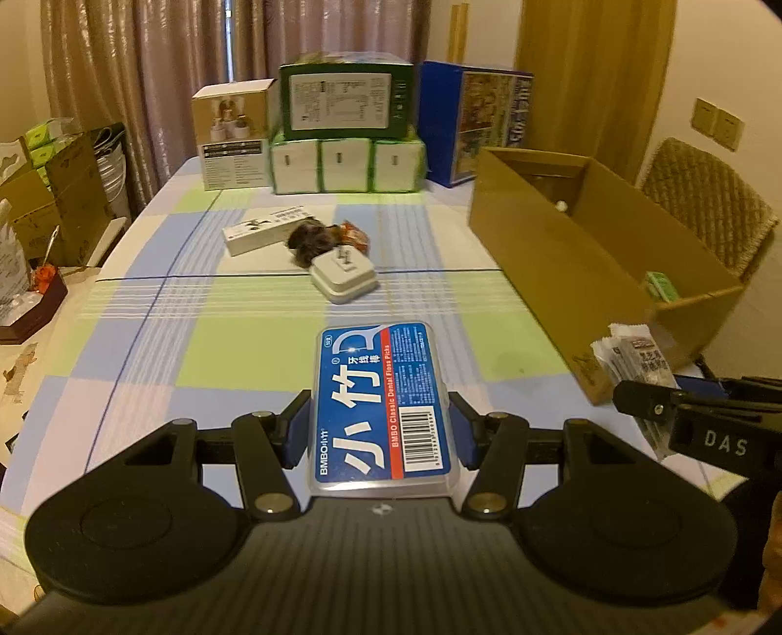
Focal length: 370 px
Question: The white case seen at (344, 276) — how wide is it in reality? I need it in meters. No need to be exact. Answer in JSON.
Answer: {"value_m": 0.07}

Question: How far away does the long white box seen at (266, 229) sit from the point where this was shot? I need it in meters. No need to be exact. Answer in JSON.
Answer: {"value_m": 0.46}

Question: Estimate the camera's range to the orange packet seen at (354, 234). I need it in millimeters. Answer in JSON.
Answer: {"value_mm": 462}

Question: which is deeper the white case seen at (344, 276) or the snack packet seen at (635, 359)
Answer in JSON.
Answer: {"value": "white case"}

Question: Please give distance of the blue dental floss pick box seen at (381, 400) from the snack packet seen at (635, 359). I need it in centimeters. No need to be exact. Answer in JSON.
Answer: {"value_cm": 15}

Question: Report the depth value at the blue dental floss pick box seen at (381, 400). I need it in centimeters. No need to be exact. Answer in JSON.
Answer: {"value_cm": 13}

